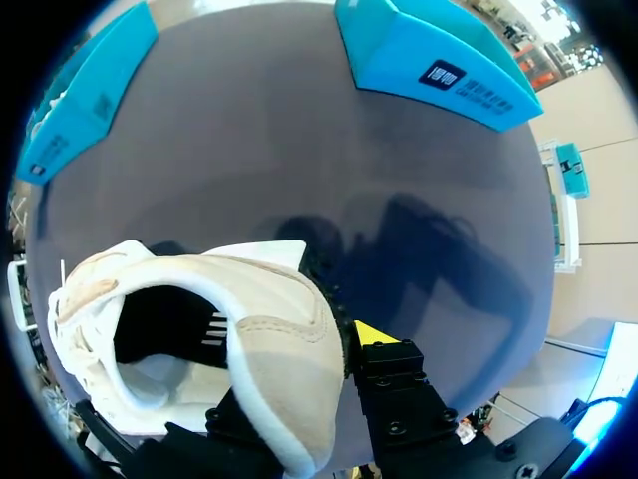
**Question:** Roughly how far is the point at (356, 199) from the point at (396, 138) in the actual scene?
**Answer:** It comes to 108 mm.

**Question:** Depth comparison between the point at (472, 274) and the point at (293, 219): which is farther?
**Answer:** Farther: the point at (472, 274)

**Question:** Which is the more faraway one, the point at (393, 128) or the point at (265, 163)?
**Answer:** The point at (393, 128) lies farther out.

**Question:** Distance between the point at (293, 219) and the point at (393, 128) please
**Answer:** Somewhere around 181 mm.

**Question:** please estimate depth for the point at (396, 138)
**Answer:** The depth is 244 mm.

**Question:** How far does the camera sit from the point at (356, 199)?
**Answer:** 230 mm, roughly.

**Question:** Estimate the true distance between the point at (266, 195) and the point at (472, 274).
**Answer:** Around 309 mm, point to point.

